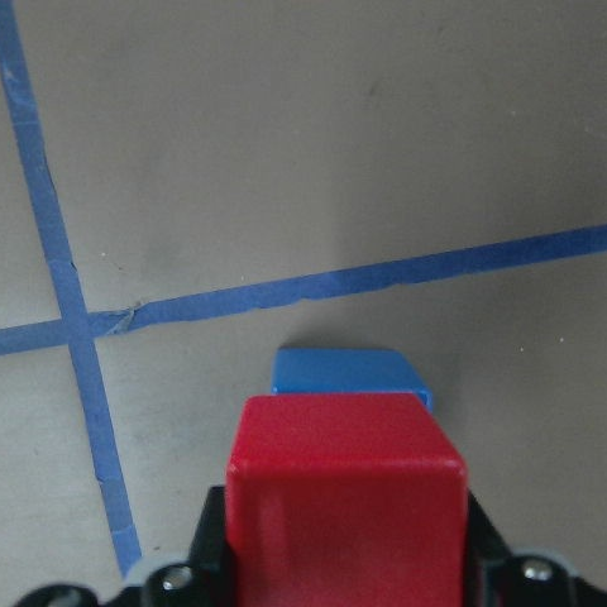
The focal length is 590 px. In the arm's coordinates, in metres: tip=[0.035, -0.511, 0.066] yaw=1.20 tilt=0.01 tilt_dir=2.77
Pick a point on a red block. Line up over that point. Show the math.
Red block: pixel (343, 500)
Spot straight below the gripper: (336, 515)
Offset right in the image ≈ -0.001 m
Offset up in the image ≈ 0.022 m
Image right, in the arm's axes = (cos(yaw), sin(yaw)) = (cos(1.20), sin(1.20)) = (0.362, 0.932)
Image up, in the arm's axes = (-sin(yaw), cos(yaw)) = (-0.932, 0.362)
Move = offset right * image right + offset up * image up = -0.001 * (0.362, 0.932) + 0.022 * (-0.932, 0.362) = (-0.021, 0.007) m
Goal = tip + move = (0.035, -0.511) + (-0.021, 0.007) = (0.014, -0.504) m
Distance to move = sqrt((-0.021)^2 + 0.007^2) = 0.022 m
Lined up already (within 0.02 m)? 0.022 >= 0.02, so no
